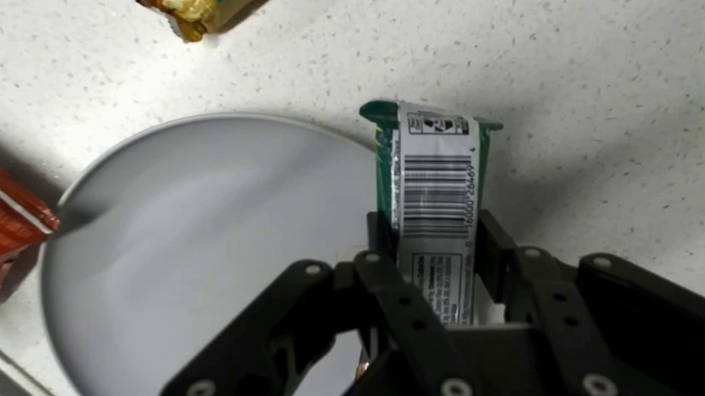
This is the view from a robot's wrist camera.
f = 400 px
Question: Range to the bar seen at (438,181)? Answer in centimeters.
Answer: about 15.3 centimeters

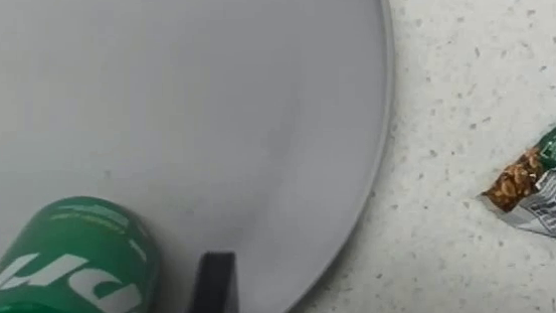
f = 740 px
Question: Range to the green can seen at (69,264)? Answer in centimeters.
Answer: about 24.0 centimeters

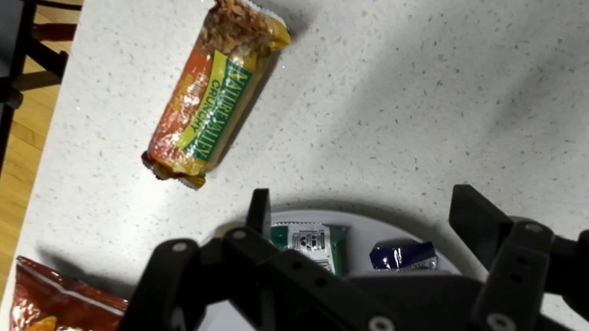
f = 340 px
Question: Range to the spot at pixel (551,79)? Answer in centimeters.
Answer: about 20.2 centimeters

